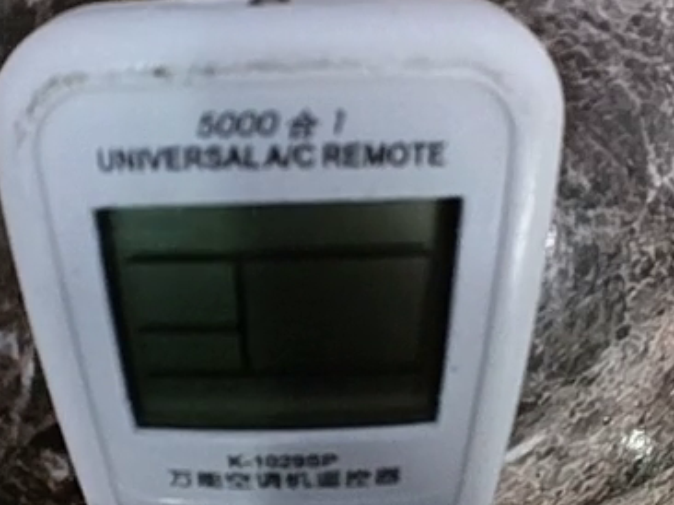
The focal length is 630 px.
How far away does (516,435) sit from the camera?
4.37 inches

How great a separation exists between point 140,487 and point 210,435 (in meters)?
0.01

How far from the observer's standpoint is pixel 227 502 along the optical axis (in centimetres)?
6.6

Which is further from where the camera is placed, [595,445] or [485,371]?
[595,445]

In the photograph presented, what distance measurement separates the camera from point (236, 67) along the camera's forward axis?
0.05 m

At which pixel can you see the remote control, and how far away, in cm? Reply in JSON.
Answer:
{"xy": [286, 305], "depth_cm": 5.5}

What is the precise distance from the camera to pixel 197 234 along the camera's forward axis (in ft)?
0.17

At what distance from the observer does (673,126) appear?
3.72 inches

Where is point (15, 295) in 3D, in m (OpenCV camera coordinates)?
(-0.042, 0.006, 0.076)

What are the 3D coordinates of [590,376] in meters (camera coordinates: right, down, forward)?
(0.047, 0.024, 0.111)

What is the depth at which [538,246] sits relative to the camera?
0.06 meters

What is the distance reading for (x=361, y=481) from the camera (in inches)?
2.58

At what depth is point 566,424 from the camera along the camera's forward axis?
0.11 meters

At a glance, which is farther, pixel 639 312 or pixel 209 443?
pixel 639 312

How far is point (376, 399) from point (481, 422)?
0.040 feet

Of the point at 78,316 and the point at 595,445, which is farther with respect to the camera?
the point at 595,445
